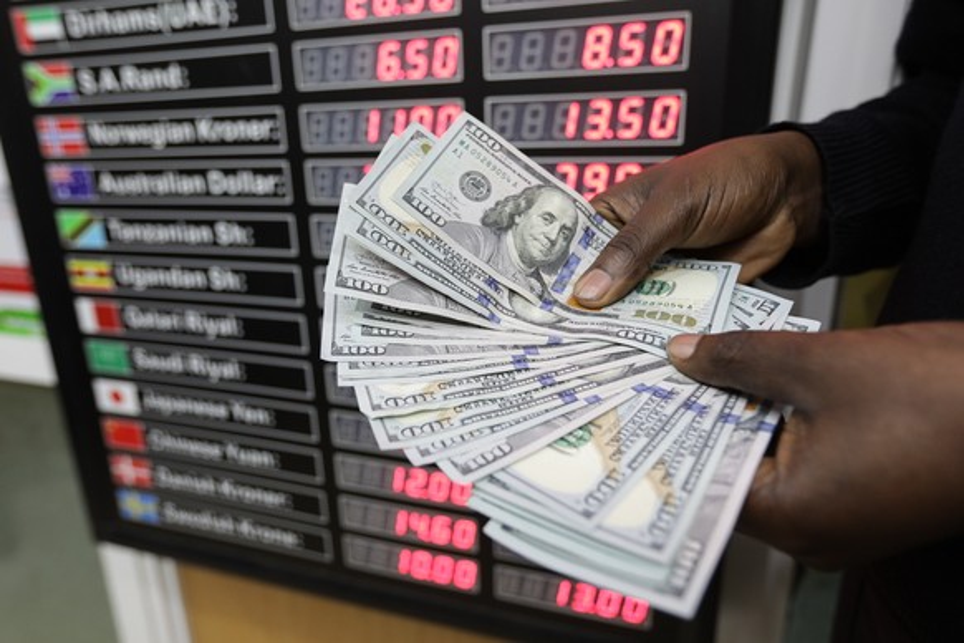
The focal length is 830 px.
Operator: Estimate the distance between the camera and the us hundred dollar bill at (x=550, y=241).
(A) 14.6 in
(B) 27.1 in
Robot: A
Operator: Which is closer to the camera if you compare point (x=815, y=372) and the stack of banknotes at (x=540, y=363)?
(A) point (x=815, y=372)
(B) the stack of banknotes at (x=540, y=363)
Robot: A
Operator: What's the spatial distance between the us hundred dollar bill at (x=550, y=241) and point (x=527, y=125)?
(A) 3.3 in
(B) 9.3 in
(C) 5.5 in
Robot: A
